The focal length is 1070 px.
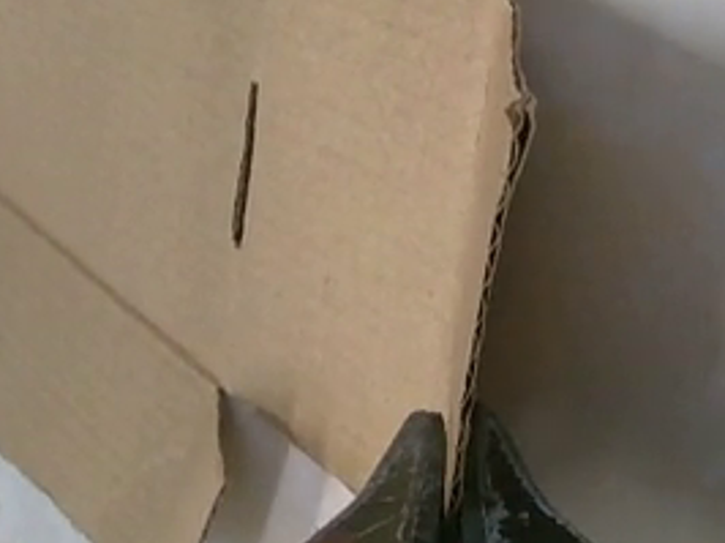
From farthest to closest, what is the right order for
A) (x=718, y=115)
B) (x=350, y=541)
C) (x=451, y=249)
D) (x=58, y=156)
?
1. (x=58, y=156)
2. (x=451, y=249)
3. (x=718, y=115)
4. (x=350, y=541)

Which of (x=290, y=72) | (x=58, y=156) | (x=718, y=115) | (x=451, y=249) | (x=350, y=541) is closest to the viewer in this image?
(x=350, y=541)

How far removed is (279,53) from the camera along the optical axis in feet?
0.587

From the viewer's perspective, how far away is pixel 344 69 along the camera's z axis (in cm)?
16.6

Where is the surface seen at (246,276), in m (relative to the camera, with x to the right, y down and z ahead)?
(-0.020, 0.001, 0.192)

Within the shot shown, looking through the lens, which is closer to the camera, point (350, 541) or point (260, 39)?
point (350, 541)

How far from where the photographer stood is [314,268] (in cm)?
17.6

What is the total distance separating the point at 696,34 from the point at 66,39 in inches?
5.94

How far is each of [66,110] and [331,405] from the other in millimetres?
102

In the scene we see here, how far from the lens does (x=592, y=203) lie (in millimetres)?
139

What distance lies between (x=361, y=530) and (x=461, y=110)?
0.220ft

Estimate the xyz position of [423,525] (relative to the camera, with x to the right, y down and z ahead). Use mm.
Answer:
(6, 24, 101)

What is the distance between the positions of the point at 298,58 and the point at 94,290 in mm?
86

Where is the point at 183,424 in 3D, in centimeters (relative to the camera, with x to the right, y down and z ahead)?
(-3.3, 2.9, 20.7)

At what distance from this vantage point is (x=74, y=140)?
237 millimetres

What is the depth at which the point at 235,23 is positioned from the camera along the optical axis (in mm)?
188

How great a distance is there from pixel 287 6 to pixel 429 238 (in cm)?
4.9

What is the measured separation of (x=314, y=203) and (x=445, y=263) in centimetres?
3.2

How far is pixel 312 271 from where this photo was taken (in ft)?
0.580

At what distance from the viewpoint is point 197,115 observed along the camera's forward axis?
0.656 feet

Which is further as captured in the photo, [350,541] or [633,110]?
[633,110]

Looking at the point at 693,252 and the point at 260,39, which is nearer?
the point at 693,252

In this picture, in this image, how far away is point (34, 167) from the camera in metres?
0.252
